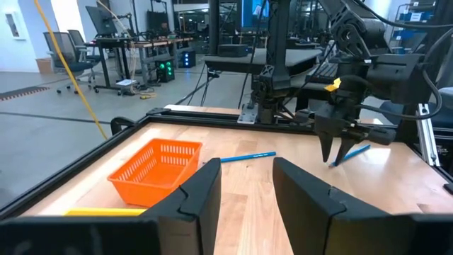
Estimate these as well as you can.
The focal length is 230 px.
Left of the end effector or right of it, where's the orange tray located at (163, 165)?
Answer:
left
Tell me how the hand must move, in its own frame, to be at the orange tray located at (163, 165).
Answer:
left: 5.9 inches / down: 7.2 inches / forward: 13.2 inches
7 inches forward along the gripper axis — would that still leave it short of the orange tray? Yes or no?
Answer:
yes
